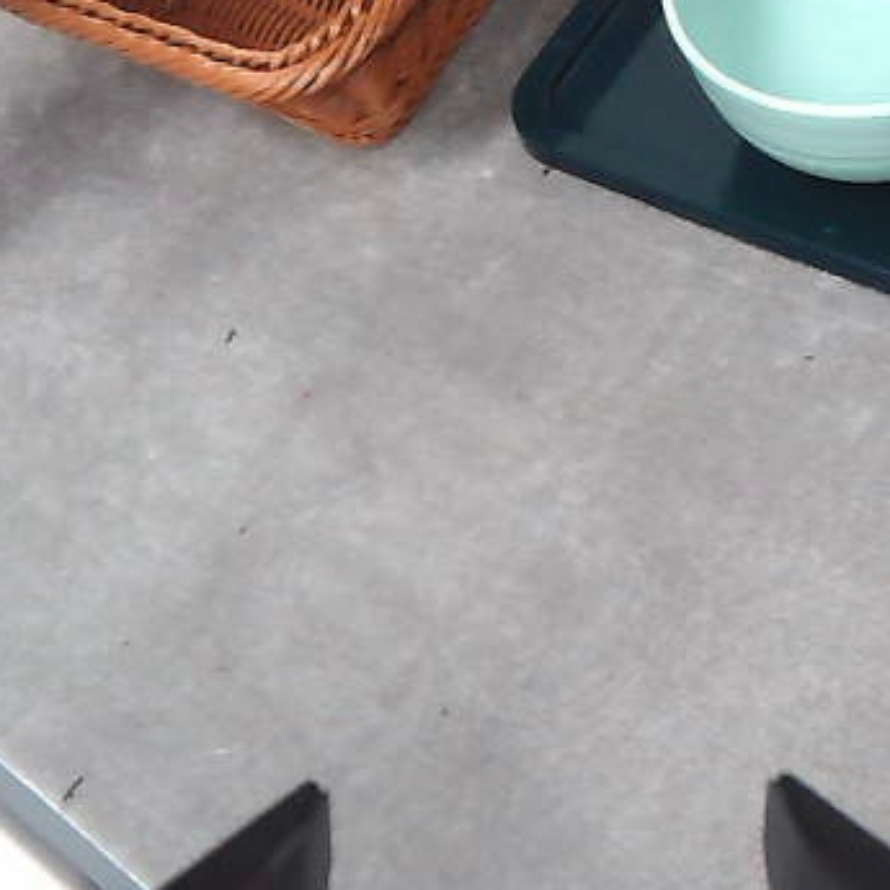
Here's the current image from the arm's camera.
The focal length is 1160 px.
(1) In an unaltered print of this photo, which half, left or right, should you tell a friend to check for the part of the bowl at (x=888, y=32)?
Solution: right
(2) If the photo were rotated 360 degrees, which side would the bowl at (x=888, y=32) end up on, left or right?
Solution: right
